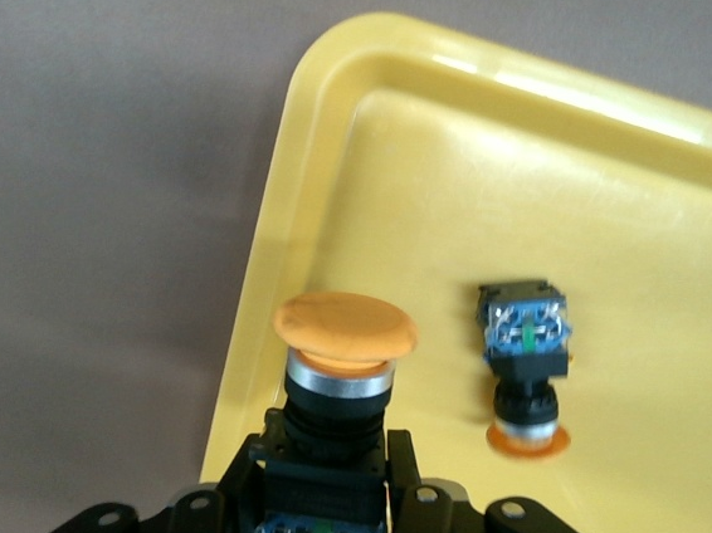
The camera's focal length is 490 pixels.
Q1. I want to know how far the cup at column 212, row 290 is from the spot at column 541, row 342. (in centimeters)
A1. No cup visible

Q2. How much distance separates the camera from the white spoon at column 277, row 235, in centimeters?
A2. Not in view

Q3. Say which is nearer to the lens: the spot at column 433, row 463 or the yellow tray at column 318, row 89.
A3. The yellow tray at column 318, row 89

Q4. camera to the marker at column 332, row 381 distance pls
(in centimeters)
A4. Marker not found

